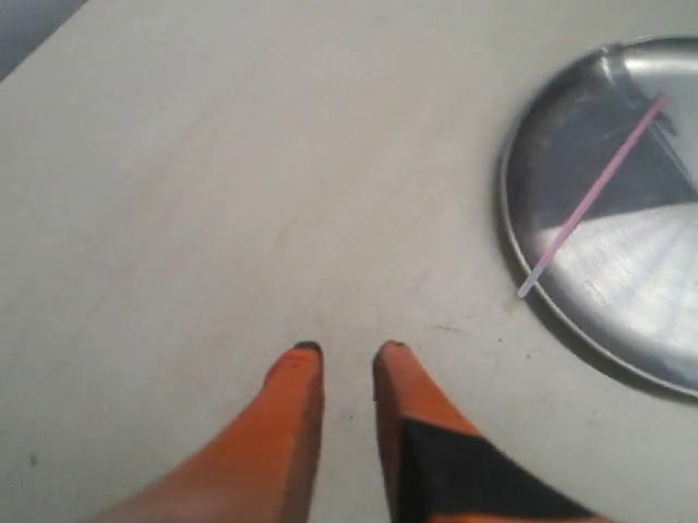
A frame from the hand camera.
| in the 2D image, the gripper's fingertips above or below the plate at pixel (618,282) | below |
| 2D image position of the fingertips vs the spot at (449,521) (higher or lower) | higher |
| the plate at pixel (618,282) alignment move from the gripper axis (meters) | 0.168 to the right, then 0.074 down |
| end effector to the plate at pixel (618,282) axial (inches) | 8.1 |
